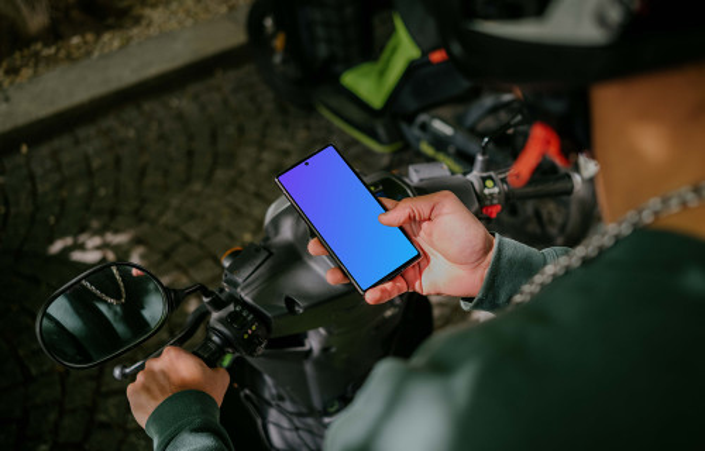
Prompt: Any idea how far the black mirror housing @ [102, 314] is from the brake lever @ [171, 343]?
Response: Around 7.9 centimetres

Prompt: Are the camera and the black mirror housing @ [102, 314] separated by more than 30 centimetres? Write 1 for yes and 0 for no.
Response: 1

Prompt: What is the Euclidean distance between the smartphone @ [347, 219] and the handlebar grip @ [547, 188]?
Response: Around 26.8 centimetres

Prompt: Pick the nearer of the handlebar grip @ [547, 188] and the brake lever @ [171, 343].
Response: The brake lever

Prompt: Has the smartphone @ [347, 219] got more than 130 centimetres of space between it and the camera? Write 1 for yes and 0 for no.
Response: 0

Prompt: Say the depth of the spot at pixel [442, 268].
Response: Around 74.5 centimetres

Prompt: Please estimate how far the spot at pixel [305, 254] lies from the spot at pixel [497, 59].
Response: Around 31.4 centimetres

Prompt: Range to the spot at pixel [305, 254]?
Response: Around 68.0 centimetres

